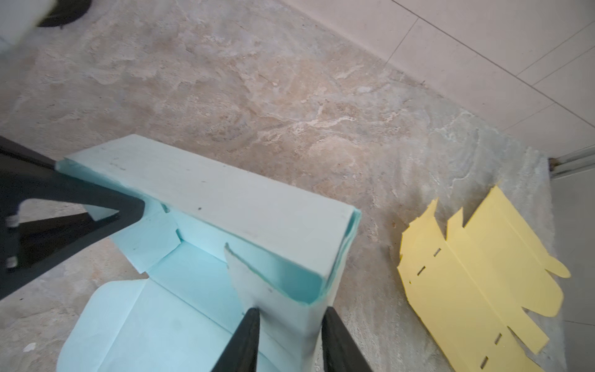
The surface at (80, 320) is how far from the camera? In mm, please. about 210 millimeters
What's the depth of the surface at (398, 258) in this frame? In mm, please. about 316 millimeters
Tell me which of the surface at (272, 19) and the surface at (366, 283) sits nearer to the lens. the surface at (366, 283)
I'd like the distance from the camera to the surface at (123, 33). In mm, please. about 311 millimeters
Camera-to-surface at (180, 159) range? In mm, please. about 120 millimeters
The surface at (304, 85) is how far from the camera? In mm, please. about 364 millimeters
